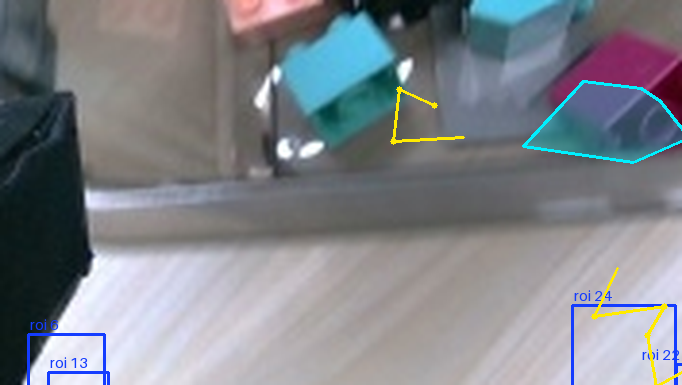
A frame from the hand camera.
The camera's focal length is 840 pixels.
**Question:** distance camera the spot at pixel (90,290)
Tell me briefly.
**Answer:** Estimated at 28.2cm.

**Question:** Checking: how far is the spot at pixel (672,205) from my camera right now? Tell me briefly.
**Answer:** It's 13.6cm away.

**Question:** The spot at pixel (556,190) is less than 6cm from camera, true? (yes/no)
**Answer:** No

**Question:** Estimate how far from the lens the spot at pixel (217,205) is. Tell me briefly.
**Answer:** Roughly 14.7cm from the viewpoint.

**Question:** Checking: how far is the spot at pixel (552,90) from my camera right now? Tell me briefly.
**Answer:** Around 25.7cm.

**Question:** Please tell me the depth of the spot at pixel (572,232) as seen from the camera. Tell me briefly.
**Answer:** 26.3cm.

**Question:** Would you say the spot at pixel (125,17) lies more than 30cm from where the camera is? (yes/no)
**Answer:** No

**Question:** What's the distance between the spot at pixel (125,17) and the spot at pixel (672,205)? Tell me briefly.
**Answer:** I get 14.4cm.

